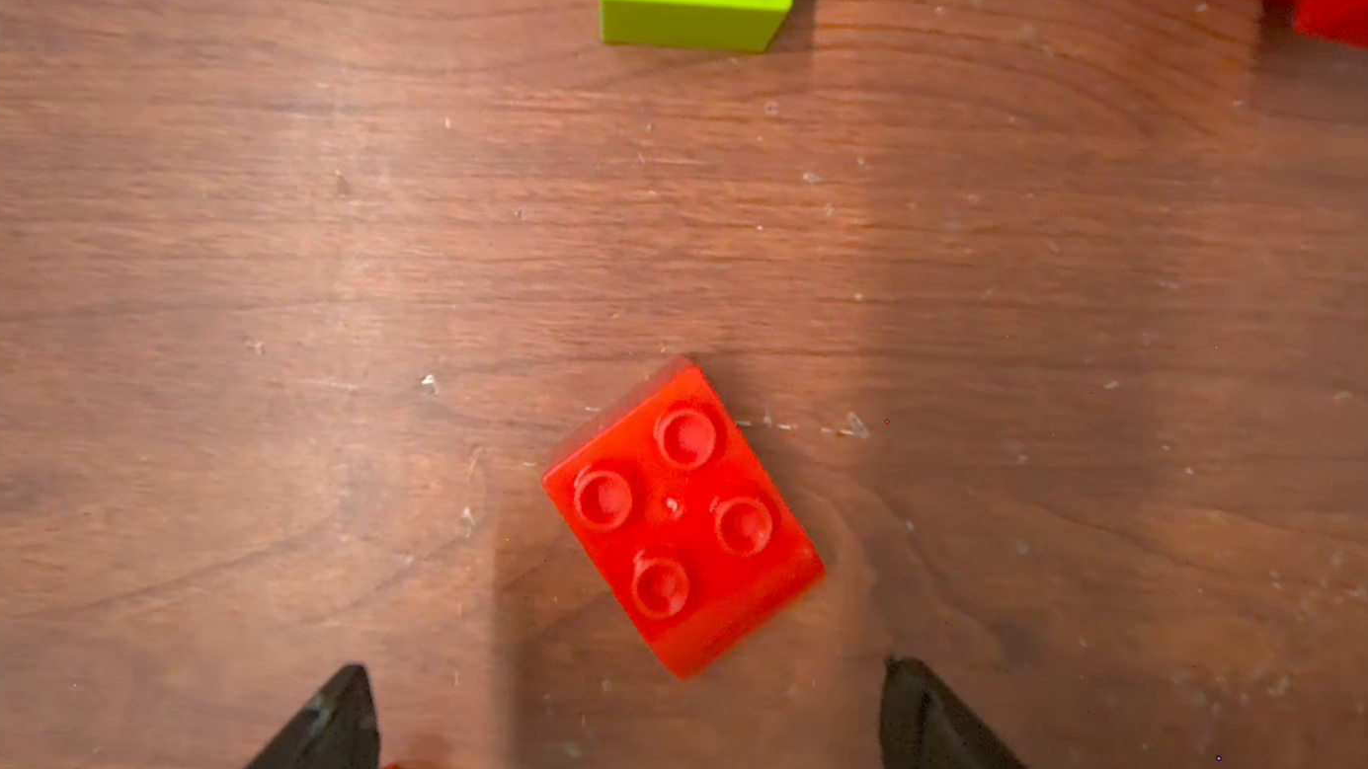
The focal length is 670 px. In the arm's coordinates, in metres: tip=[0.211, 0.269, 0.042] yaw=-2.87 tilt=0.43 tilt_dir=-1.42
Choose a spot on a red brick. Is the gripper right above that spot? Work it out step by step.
Red brick: at (682, 517)
Spot straight below the gripper: (635, 650)
Gap right in the picture ≈ 0.007 m
Gap up in the picture ≈ 0.021 m
Picture right, in the arm's axes = (cos(yaw), sin(yaw)) = (cos(-2.87), sin(-2.87)) = (-0.963, -0.268)
Picture up, in the arm's axes = (-sin(yaw), cos(yaw)) = (0.268, -0.963)
Move = gap right × picture right + gap up × picture up = 0.007 × (-0.963, -0.268) + 0.021 × (0.268, -0.963) = (-0.001, -0.022) m
New position = tip + move = (0.211, 0.269) + (-0.001, -0.022) = (0.210, 0.247) m
Length of the move = √((-0.001)² + (-0.022)²) = 0.022 m
Lined up (within 0.02 m)? 0.022 ≥ 0.02, so no
